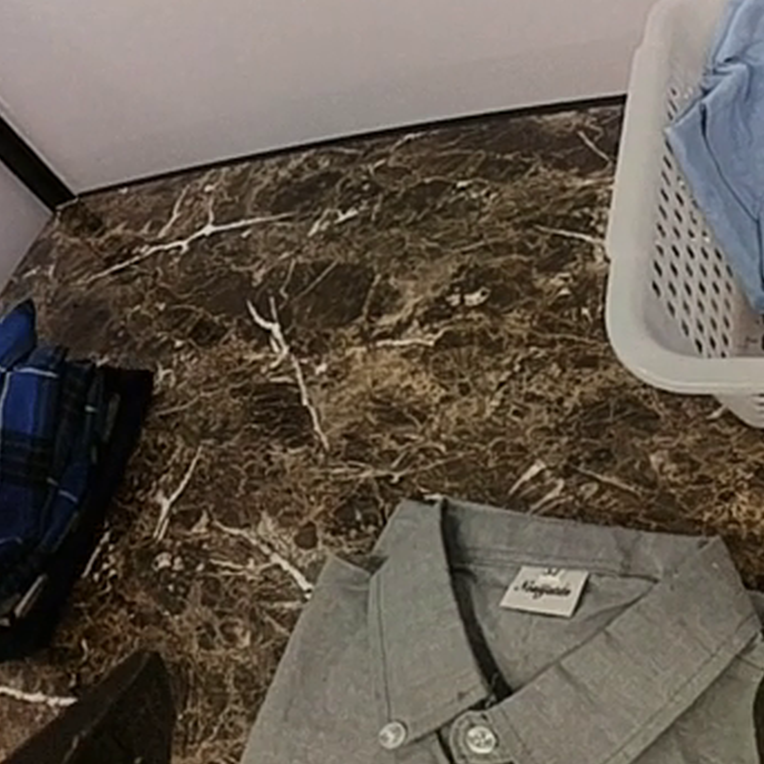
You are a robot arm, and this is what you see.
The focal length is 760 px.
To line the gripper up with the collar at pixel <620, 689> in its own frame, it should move 5.6 cm to the right and 14.4 cm down.
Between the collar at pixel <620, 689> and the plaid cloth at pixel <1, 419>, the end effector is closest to the collar.
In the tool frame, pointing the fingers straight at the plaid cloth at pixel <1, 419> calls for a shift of 29.1 cm to the left and 15.3 cm down.
